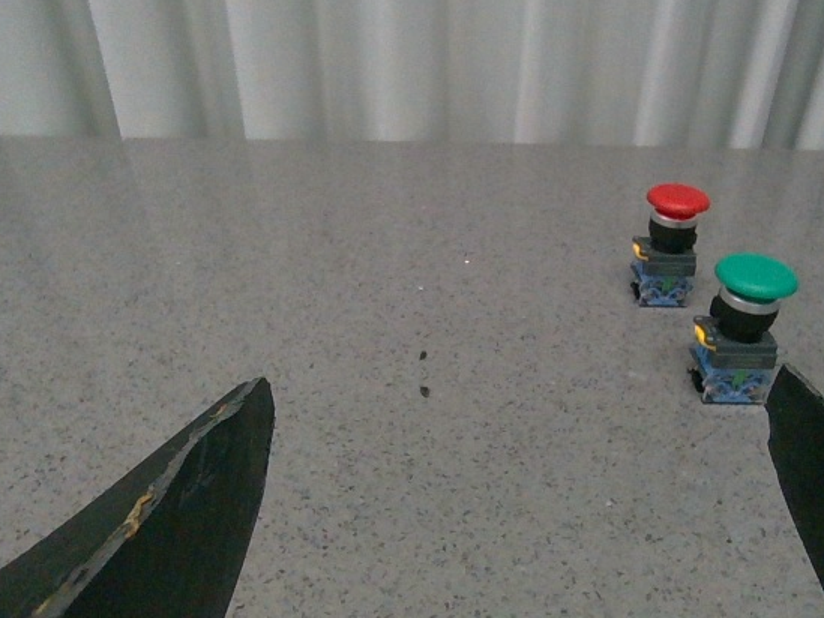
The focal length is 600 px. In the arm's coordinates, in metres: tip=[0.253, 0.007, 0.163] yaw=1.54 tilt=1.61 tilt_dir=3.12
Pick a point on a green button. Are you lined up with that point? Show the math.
Green button: pixel (742, 326)
Where the gripper would land if lowered straight down: below the picture
Offset right in the picture ~ 0.137 m
Offset up in the picture ~ 0.171 m
Picture right, in the arm's axes = (cos(yaw), sin(yaw)) = (cos(1.54), sin(1.54)) = (0.031, 1.000)
Picture up, in the arm's axes = (-sin(yaw), cos(yaw)) = (-1.000, 0.031)
Move = offset right * picture right + offset up * picture up = 0.137 * (0.031, 1.000) + 0.171 * (-1.000, 0.031) = (-0.167, 0.142) m
New position = tip + move = (0.253, 0.007) + (-0.167, 0.142) = (0.086, 0.149) m
Distance to move = sqrt((-0.167)**2 + 0.142**2) = 0.219 m
Lined up (within 0.02 m)? 0.219 >= 0.02, so no
